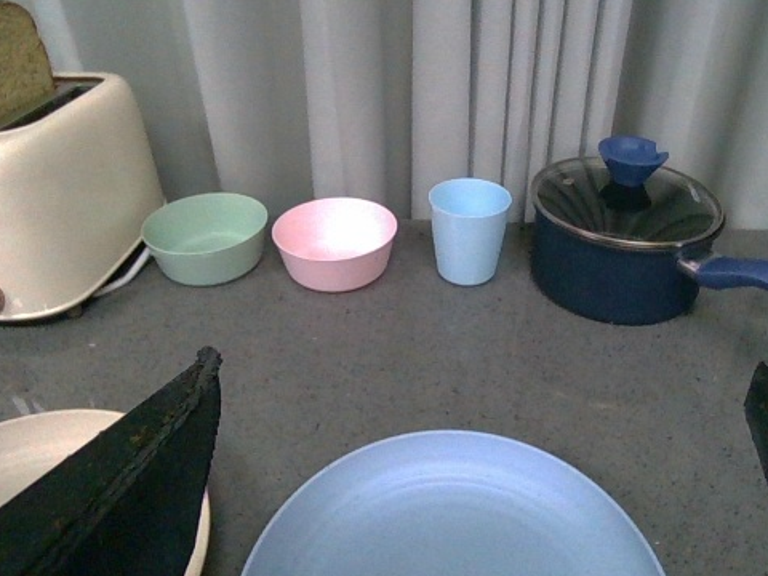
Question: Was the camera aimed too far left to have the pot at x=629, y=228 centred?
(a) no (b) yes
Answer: b

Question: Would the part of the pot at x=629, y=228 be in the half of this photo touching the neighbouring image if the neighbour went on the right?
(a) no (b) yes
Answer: b

